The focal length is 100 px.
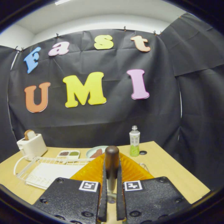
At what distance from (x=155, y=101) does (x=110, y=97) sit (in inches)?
15.76

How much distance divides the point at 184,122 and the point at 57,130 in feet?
3.899

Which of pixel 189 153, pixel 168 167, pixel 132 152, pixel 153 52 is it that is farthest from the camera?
pixel 153 52

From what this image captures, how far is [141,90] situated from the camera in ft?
2.653

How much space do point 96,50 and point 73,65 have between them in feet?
0.895

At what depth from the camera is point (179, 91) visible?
81.7 cm

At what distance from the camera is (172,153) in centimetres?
86.8

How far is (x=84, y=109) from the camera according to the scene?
0.792m

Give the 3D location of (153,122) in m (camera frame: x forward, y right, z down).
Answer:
(0.842, 0.372, 0.102)

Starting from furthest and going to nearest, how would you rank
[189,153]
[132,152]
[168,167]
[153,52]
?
[153,52], [189,153], [132,152], [168,167]

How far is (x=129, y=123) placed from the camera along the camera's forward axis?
0.829 metres

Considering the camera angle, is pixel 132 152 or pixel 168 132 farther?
pixel 168 132

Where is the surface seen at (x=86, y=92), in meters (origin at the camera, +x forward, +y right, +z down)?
(0.787, -0.209, -0.182)

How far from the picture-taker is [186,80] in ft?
2.269

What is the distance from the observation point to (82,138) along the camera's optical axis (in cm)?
80.2

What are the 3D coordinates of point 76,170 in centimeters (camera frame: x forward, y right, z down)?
(39.5, -18.2, 33.9)

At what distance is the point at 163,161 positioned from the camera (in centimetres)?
43.1

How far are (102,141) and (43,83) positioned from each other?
32.25 inches

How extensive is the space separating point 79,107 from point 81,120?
12.1 cm

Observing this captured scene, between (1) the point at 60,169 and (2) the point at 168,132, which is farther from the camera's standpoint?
(2) the point at 168,132

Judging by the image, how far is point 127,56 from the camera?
0.798 metres

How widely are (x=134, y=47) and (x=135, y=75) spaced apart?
15.73 inches
